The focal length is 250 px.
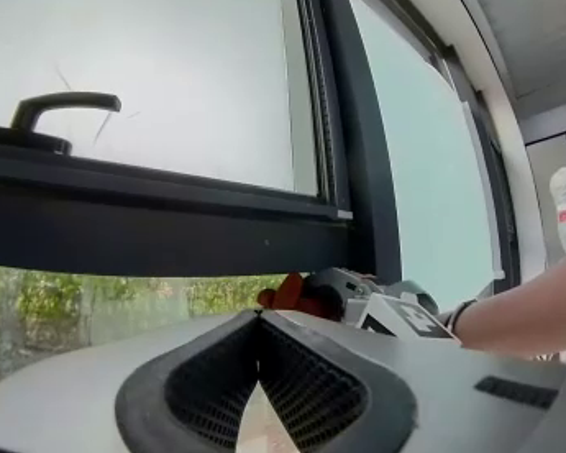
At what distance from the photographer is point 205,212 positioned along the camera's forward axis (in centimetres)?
24.9

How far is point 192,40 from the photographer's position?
33.1 cm

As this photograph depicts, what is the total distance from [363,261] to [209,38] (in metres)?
0.456

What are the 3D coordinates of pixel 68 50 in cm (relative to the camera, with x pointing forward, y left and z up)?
(20.8, 28.7, 22.9)

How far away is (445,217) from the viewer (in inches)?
33.66

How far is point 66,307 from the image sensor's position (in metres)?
0.225

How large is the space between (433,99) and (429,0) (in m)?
1.009

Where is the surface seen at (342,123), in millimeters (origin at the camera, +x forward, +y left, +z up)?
(390, -102, 169)

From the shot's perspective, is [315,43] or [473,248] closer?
[315,43]

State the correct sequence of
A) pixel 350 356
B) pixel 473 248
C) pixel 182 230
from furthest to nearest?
pixel 473 248
pixel 182 230
pixel 350 356

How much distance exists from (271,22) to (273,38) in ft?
0.198

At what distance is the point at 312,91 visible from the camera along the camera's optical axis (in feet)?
1.325

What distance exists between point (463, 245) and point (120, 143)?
1.219 metres

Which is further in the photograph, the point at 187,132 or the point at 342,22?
the point at 342,22

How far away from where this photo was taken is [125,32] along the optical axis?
0.259 meters

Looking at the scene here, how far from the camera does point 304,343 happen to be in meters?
0.085

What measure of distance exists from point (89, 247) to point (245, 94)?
33.9cm

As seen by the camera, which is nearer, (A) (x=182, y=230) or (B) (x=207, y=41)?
(A) (x=182, y=230)

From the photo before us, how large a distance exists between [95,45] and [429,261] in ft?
3.005

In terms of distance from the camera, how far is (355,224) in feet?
1.216

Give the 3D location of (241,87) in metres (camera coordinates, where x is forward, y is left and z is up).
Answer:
(0.383, 0.068, 0.239)

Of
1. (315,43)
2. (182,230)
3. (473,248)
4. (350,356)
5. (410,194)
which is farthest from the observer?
(473,248)

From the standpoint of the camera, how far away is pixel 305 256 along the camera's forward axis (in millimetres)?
331
